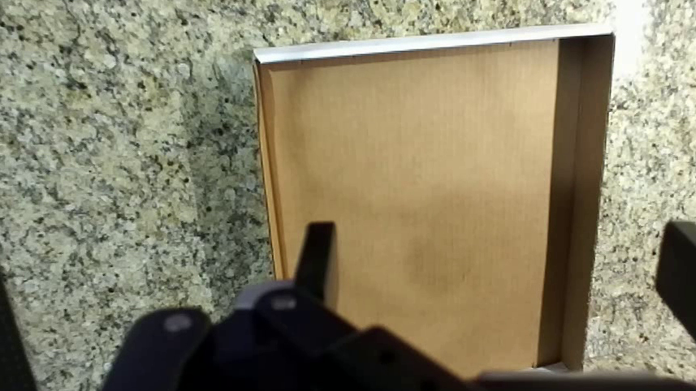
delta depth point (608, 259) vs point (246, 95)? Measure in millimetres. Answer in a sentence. How much farther point (608, 259) is than point (246, 95) from the camera: 143 mm.
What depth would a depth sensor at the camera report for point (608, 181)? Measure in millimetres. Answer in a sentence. The z-distance from the camera to point (608, 181) is 624 mm.
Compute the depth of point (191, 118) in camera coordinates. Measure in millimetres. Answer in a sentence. In this image, the depth of point (191, 118) is roughly 516 mm.
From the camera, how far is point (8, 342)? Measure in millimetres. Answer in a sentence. From where the picture was taken, point (8, 342) is about 637 mm away.
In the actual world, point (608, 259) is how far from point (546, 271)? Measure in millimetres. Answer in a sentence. The actual distance between point (608, 259) and point (546, 271) is close to 77 mm.
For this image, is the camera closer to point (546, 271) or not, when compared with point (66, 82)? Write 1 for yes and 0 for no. 0
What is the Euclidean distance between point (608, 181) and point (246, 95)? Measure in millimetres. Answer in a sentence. The Euclidean distance from point (608, 181) to point (246, 95) measures 390 mm.
